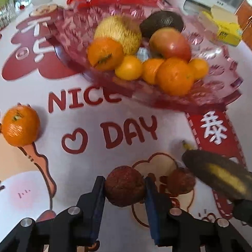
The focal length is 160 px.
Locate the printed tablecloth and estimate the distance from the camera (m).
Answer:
(76,168), 0.154 m

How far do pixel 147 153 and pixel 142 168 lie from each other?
0.018 meters

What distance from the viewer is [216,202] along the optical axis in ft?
0.545

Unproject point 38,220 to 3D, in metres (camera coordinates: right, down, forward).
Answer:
(-0.088, 0.092, 0.122)

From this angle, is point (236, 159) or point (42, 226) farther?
point (236, 159)

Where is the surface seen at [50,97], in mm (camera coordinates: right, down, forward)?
(-94, -37, 182)

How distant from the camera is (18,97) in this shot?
0.570 feet

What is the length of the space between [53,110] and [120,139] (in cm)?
8.7

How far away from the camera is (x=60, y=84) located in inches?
7.64

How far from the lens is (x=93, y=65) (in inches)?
6.25

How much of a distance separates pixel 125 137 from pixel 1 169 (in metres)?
0.149

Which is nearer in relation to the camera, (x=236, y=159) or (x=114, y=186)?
(x=114, y=186)

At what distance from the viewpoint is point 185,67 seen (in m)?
0.161

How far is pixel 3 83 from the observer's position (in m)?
0.178

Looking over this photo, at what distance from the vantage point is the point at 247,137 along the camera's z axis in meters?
0.227

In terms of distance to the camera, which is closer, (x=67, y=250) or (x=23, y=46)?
(x=67, y=250)

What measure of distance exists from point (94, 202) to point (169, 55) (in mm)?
193

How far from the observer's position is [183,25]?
22.5 cm
